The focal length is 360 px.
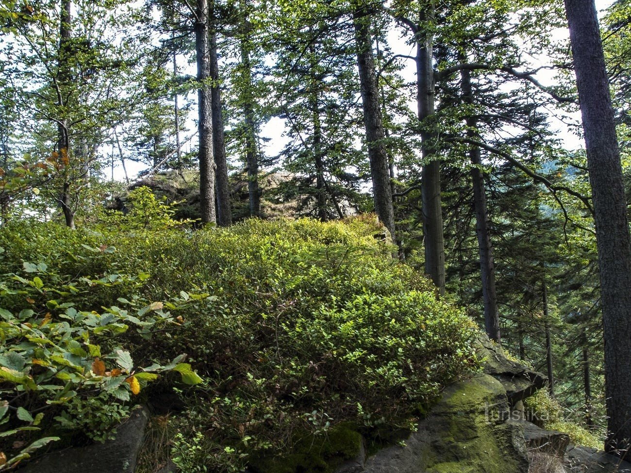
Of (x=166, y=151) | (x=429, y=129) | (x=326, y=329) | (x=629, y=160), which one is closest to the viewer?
(x=326, y=329)

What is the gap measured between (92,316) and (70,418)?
82 centimetres

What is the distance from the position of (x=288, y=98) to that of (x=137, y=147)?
26109mm

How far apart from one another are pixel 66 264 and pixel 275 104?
671 centimetres

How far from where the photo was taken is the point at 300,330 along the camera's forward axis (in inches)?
129

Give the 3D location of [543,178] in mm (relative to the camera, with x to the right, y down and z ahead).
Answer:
(5052, -1280, 7973)

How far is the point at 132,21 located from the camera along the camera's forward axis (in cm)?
1013

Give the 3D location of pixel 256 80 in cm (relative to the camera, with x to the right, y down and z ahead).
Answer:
(-167, -444, 1021)

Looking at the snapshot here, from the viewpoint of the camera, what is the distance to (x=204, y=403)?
2.95 meters

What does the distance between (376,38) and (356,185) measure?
5.54 m

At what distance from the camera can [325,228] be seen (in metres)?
6.45

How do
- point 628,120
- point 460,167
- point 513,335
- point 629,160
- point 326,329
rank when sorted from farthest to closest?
point 513,335 > point 628,120 > point 629,160 > point 460,167 > point 326,329

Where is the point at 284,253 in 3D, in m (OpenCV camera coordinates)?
(-0.41, 0.23, 4.75)

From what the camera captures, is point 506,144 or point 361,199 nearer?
point 506,144

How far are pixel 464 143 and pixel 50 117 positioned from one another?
29.7 feet

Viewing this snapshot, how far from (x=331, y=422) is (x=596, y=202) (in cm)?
615

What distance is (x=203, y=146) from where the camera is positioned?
1024 cm

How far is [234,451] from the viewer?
2.63 meters

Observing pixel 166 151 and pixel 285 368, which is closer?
pixel 285 368

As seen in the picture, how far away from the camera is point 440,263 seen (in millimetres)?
7500

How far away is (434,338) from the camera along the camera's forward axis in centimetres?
342

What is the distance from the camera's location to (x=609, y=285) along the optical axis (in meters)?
6.05

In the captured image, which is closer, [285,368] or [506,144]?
[285,368]
